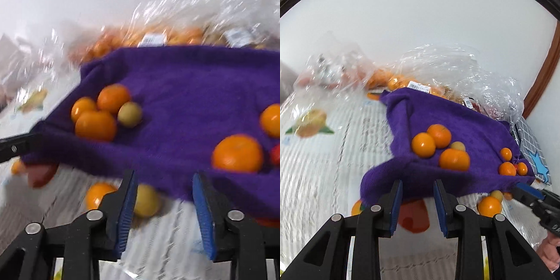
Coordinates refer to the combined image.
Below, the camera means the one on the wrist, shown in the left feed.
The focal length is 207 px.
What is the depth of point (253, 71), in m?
0.264
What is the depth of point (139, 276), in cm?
12.0
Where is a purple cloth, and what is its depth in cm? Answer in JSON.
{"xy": [195, 97], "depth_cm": 25.2}
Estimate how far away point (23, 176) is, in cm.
20.7
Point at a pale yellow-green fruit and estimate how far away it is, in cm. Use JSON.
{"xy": [129, 114], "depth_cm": 22.0}
